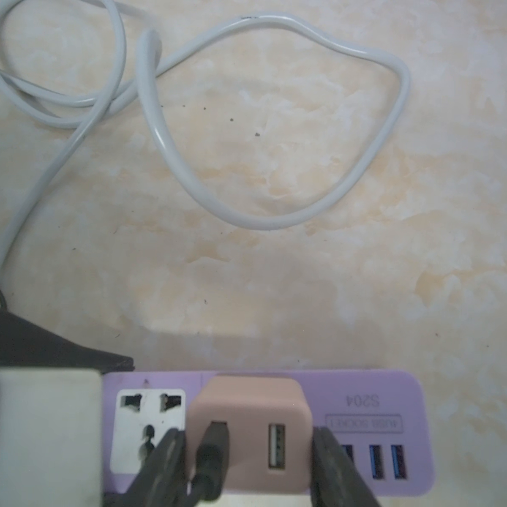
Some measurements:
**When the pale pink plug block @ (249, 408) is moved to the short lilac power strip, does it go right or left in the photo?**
Right

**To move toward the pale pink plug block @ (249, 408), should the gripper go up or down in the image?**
Up

